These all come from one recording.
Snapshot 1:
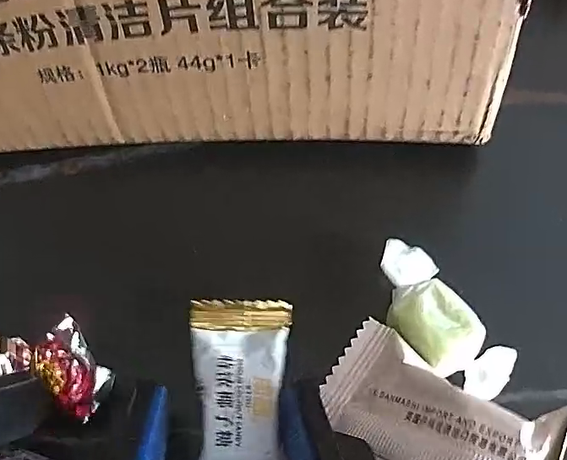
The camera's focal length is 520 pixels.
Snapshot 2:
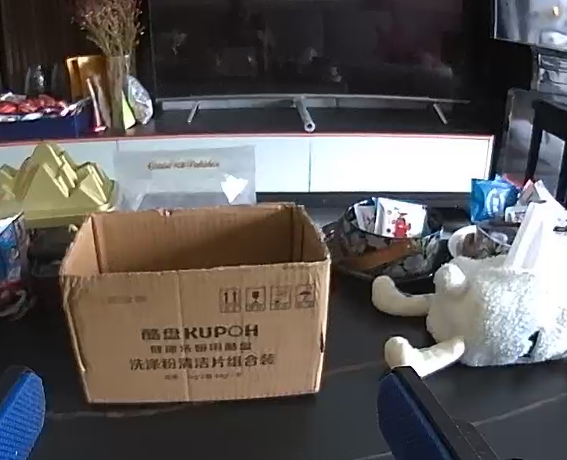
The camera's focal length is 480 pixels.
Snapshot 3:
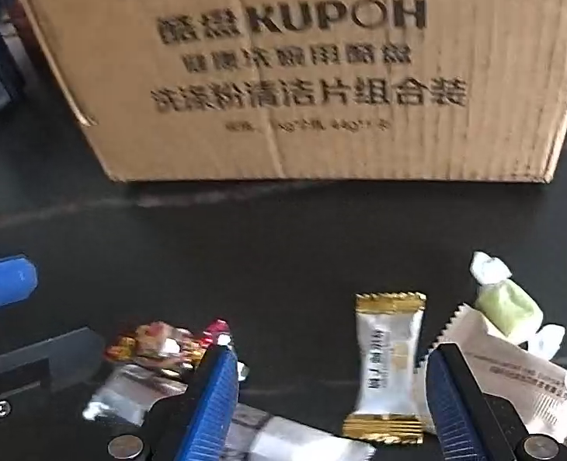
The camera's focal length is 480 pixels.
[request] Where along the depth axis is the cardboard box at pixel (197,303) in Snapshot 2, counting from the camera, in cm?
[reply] 39.1cm
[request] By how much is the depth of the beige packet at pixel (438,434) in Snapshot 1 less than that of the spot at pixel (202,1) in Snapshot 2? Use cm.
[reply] 148.0cm
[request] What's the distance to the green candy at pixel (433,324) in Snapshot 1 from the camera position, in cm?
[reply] 12.7cm
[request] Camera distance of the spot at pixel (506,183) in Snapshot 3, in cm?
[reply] 20.7cm
